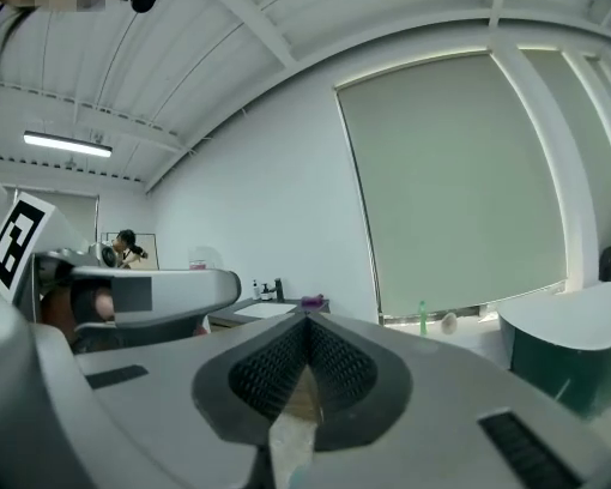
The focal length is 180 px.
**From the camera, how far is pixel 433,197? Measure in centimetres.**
It's 111.2 centimetres away.

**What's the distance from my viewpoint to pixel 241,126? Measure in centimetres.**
Its depth is about 177.8 centimetres.

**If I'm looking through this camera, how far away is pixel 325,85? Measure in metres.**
Somewhere near 1.298 metres.

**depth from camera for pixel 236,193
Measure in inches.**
It's 71.4 inches away.

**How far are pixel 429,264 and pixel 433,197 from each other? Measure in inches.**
Best guess: 19.0 inches.

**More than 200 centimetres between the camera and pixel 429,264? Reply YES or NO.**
NO

